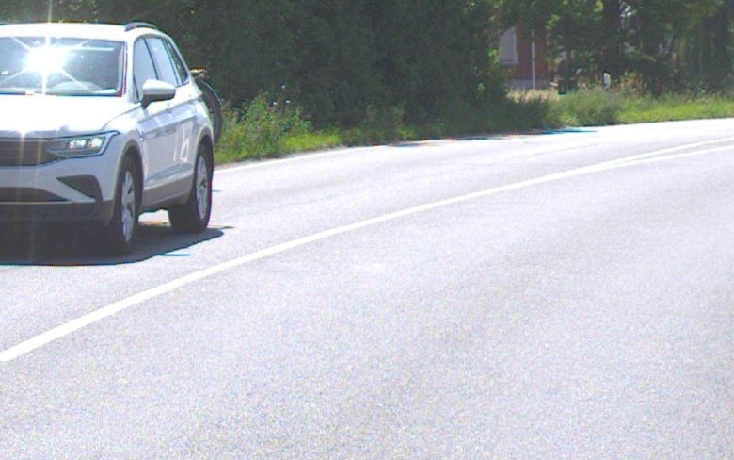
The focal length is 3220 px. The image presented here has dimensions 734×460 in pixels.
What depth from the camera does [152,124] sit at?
2289 centimetres

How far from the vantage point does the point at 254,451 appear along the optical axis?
12.5m

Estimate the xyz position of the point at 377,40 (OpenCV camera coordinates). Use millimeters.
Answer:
(174, -3066, 52411)

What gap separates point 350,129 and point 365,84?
343 inches

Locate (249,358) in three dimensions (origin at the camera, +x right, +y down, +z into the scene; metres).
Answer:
(-0.58, 0.64, 16.09)

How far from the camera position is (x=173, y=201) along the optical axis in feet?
76.5

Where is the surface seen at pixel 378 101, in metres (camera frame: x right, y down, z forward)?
(0.20, -2.04, 51.62)

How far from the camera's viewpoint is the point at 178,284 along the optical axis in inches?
800

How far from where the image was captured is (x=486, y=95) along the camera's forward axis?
56854 mm

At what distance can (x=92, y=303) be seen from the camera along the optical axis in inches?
737

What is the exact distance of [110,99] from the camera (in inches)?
920

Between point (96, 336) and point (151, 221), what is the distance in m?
5.92

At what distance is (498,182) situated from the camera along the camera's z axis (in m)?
33.5

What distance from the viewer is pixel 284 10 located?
1823 inches
